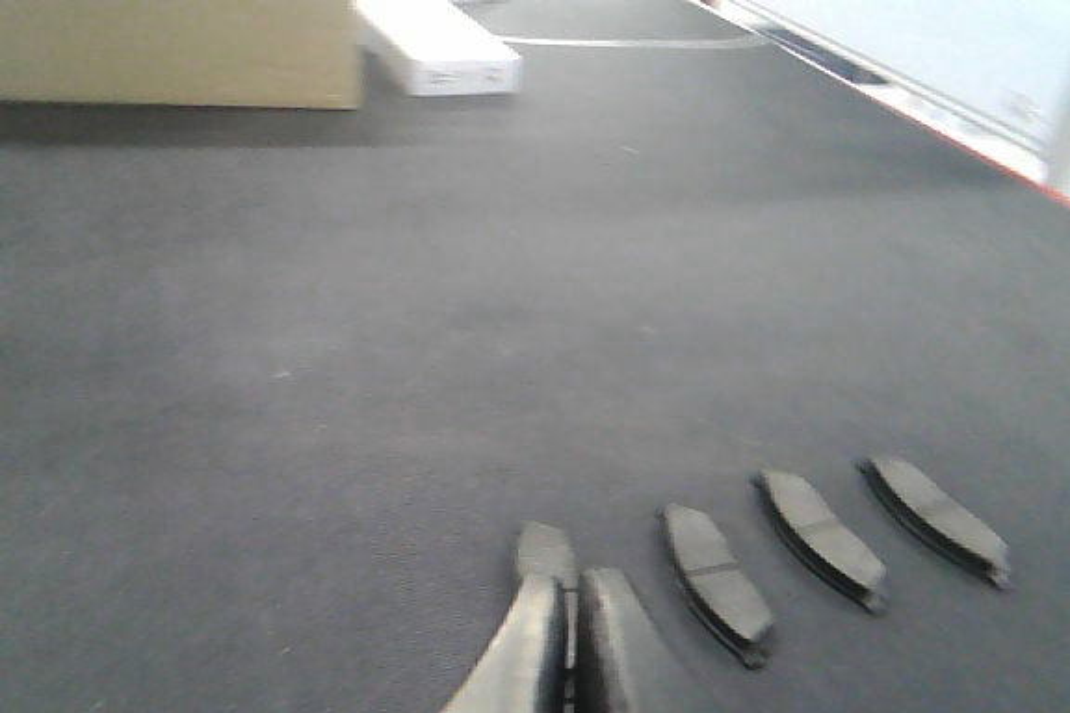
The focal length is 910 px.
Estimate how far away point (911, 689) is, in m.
0.46
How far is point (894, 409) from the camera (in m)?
0.67
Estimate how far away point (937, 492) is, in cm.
57.0
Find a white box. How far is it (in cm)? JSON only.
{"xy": [439, 54], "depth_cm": 115.4}
